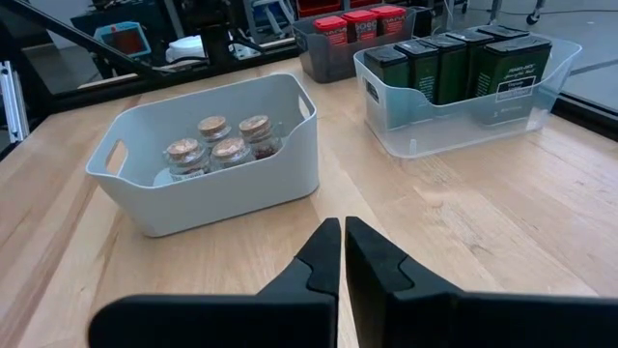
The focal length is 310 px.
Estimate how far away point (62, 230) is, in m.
0.31
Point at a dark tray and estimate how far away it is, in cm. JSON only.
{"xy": [328, 63], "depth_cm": 51.3}
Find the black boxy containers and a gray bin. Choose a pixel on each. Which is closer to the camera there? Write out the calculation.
Black boxy containers: pixel (454, 63), depth ≈ 34.0 cm
Gray bin: pixel (222, 197), depth ≈ 27.1 cm
Comparison: 27.1 < 34.0
Closer: gray bin
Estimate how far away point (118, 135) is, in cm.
32.2
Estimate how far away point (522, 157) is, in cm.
30.3
